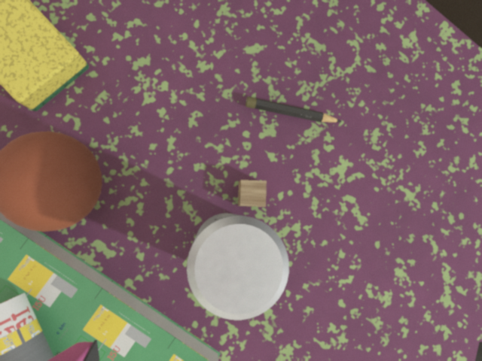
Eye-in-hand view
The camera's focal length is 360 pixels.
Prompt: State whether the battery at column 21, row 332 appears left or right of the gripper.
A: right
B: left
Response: B

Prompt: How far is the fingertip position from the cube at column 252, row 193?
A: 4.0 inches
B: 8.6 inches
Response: B

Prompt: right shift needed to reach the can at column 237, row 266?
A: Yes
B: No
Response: B

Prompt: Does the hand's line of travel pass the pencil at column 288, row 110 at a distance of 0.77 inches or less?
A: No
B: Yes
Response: A

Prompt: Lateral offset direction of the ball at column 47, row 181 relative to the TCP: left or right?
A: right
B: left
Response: B

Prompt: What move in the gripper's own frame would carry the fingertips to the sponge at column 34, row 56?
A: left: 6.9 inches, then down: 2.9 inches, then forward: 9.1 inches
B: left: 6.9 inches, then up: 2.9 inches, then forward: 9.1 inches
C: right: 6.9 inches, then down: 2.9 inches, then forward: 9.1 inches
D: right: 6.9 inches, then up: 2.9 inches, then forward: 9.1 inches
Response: B

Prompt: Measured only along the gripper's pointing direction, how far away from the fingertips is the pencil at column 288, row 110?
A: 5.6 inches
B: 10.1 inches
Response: B

